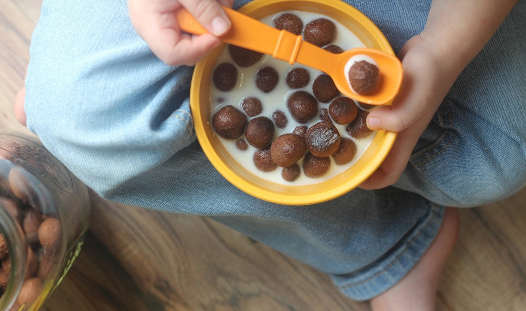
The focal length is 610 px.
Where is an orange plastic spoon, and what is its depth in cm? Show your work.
Pixel: (303, 52)
Edge pixels: (175, 13), (399, 84)
Span in pixels = √((399 − 175)² + (84 − 13)²) = 235 px
Real span ≈ 12.6 cm
Distance from the camera = focal length × real span ÷ span in pixels = 610 × 12.6 ÷ 235 = 32.7 cm
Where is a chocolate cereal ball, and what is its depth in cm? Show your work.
Pixel: (288, 149)
Edge pixels: (272, 159), (304, 139)
Span in pixels = √((304 − 272)² + (159 − 139)²) = 38 px
Real span ≈ 2.2 cm
Distance from the camera = focal length × real span ÷ span in pixels = 610 × 2.2 ÷ 38 = 35.3 cm
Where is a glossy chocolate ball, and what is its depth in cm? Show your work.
Pixel: (229, 122)
Edge pixels: (212, 116), (244, 127)
Span in pixels = √((244 − 212)² + (127 − 116)²) = 34 px
Real span ≈ 2.0 cm
Distance from the camera = focal length × real span ÷ span in pixels = 610 × 2.0 ÷ 34 = 35.9 cm
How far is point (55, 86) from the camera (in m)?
0.369
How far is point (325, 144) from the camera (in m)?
0.347
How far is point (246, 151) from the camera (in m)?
0.365
